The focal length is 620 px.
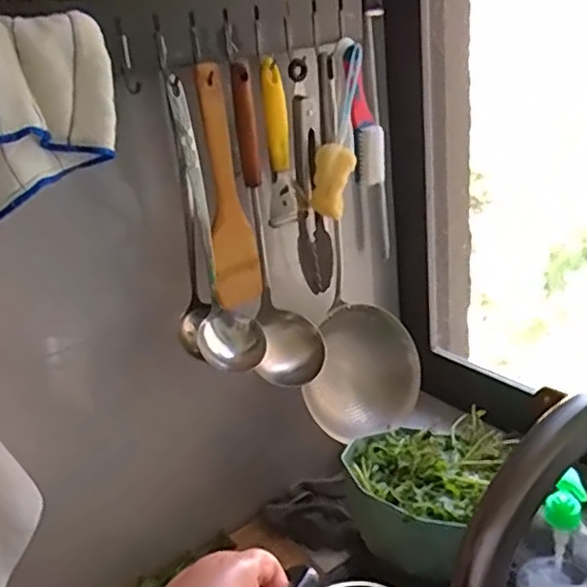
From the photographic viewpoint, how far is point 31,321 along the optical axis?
2.142 feet

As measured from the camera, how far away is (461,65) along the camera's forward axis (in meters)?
0.864

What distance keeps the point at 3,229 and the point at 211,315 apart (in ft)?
0.718

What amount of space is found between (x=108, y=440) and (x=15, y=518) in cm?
16.5

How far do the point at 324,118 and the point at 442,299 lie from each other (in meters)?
0.369

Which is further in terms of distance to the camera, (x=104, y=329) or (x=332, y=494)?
(x=332, y=494)

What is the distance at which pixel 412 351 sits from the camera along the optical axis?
0.797 metres

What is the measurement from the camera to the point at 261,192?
2.098 ft

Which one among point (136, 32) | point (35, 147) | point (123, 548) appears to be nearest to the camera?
point (35, 147)

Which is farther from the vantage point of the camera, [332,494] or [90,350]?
[332,494]

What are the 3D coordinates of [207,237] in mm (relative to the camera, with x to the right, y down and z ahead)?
(-87, -56, 620)

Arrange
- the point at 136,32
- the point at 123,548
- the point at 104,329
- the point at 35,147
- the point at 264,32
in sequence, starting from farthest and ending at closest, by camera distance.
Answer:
the point at 123,548 → the point at 104,329 → the point at 264,32 → the point at 136,32 → the point at 35,147

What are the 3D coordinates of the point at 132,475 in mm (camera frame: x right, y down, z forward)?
(-200, 226, 758)

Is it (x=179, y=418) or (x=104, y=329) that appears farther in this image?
(x=179, y=418)

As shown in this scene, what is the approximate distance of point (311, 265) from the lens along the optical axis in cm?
70.6

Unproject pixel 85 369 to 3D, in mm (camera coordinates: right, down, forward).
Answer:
(-237, 87, 695)

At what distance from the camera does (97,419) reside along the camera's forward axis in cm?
72.3

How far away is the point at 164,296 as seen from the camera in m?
0.703

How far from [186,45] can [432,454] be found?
515 mm

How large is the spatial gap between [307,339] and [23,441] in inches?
13.39

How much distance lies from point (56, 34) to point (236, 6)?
20.2 centimetres

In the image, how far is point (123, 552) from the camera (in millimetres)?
768

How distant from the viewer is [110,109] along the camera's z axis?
478 mm
